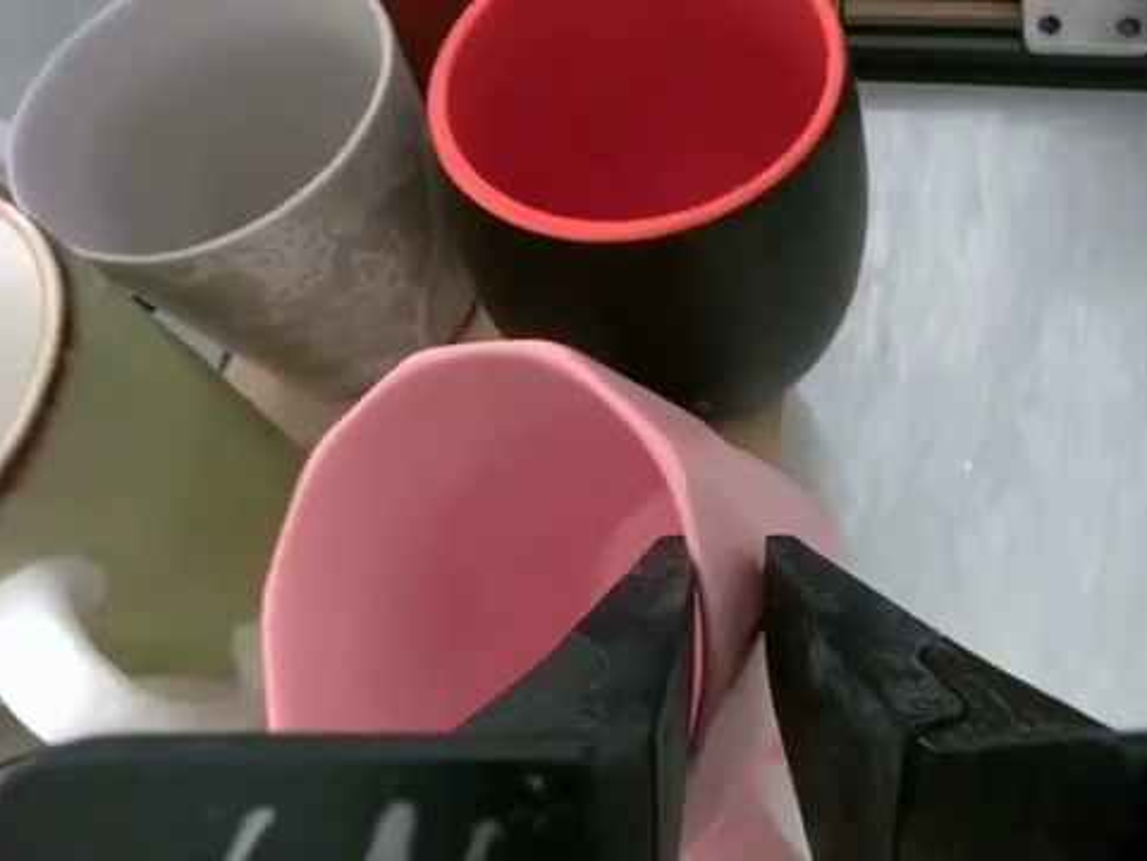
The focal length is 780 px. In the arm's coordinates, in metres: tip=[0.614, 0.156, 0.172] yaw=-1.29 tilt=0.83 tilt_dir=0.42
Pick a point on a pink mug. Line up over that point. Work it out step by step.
Pink mug: at (476, 551)
Where the gripper would land: (744, 572)
Offset right in the image ≈ -0.054 m
Offset up in the image ≈ 0.016 m
Image right, in the arm's axes = (cos(yaw), sin(yaw)) = (cos(-1.29), sin(-1.29)) = (0.277, -0.961)
Image up, in the arm's axes = (-sin(yaw), cos(yaw)) = (0.961, 0.277)
Move = offset right × image right + offset up × image up = -0.054 × (0.277, -0.961) + 0.016 × (0.961, 0.277) = (0.000, 0.056) m
Target = tip + move = (0.614, 0.156) + (0.000, 0.056) = (0.614, 0.212) m
Distance to move = √(0.000² + 0.056²) = 0.056 m
Lined up before the move (within 0.02 m)? 0.056 ≥ 0.02, so no
